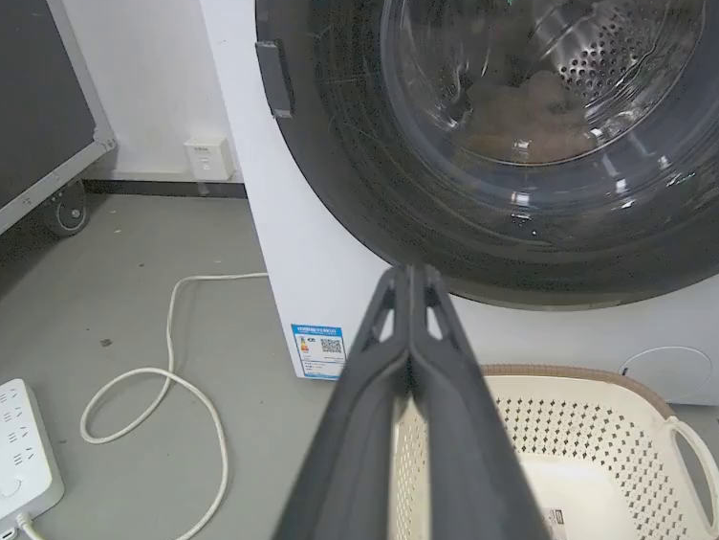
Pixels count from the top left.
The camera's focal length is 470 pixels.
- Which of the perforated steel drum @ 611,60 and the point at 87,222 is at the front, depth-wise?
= perforated steel drum @ 611,60
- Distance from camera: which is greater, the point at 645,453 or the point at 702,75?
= point at 645,453
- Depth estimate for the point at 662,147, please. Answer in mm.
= 399
